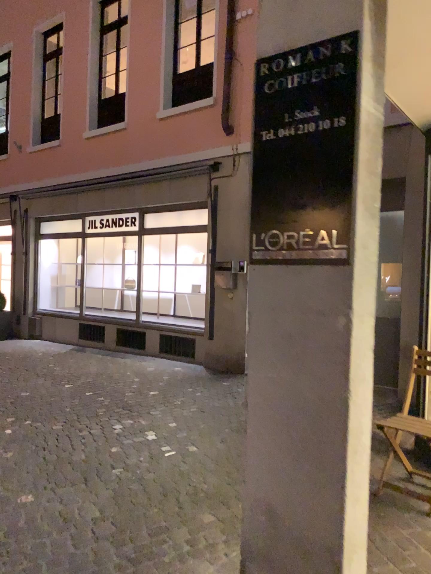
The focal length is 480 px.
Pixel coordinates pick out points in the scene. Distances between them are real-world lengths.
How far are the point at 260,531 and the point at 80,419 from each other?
3.30 m

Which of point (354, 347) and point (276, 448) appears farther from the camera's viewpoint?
point (276, 448)

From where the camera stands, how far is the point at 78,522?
2.59 meters

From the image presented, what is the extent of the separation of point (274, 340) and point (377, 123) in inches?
27.8

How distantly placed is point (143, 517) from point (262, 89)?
230 centimetres

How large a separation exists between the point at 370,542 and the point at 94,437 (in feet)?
7.98

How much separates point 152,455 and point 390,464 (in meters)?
1.69

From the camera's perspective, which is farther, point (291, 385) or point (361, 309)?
point (291, 385)

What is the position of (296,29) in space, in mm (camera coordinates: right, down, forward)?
(249, -768, 1448)

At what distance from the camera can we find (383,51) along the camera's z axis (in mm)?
1873

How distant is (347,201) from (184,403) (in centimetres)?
402

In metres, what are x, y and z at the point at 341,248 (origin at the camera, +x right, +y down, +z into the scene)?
(0.36, -0.09, 1.35)

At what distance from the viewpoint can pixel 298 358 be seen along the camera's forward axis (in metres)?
1.43

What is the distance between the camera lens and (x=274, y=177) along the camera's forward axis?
4.85ft

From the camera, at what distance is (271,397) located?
1.48 metres

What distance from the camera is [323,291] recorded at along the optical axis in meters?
1.38

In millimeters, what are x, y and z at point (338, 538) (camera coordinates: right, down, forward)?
(350, 725, 1337)

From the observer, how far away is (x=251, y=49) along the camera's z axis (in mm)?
1586

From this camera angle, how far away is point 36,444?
149 inches

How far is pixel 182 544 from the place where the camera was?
236cm
